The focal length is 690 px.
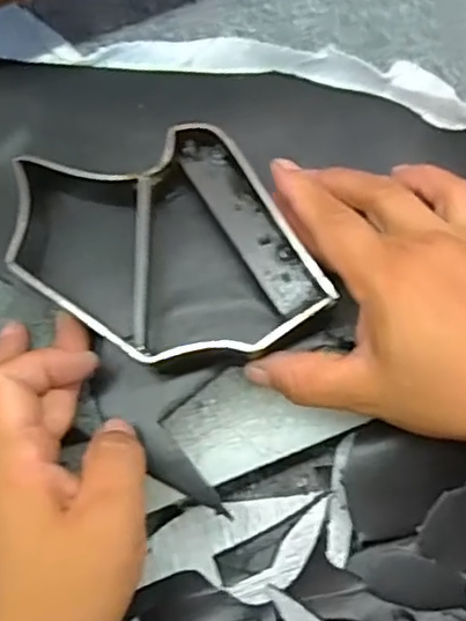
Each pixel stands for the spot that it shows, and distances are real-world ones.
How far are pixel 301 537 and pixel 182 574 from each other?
0.194ft

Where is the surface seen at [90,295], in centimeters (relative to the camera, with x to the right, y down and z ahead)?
(-6.9, -0.7, 34.4)

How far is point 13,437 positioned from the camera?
265 millimetres

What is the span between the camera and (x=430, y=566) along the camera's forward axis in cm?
30.7

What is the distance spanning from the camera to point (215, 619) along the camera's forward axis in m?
0.325

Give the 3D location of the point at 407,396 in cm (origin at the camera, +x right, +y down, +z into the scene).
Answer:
(7.1, 3.5, 27.8)

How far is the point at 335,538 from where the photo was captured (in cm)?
32.6

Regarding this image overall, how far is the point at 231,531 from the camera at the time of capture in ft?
1.111

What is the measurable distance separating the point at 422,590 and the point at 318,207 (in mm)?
176

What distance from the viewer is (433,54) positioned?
36.0 centimetres

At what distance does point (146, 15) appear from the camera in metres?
0.372

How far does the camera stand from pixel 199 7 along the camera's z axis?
37.0 centimetres

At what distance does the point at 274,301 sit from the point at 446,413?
92 mm

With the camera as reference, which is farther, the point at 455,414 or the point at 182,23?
the point at 182,23

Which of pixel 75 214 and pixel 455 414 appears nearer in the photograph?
pixel 455 414

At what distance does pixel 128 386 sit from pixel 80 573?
100 mm

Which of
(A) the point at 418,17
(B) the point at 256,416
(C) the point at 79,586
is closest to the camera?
(C) the point at 79,586

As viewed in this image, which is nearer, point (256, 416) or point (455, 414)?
point (455, 414)

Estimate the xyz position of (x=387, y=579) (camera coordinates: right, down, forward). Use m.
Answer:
(0.070, 0.121, 0.308)

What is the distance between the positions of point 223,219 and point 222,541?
15.5 cm

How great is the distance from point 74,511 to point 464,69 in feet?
0.939

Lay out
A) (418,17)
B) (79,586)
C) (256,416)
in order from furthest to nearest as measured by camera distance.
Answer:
1. (418,17)
2. (256,416)
3. (79,586)

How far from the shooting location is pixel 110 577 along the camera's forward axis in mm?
253
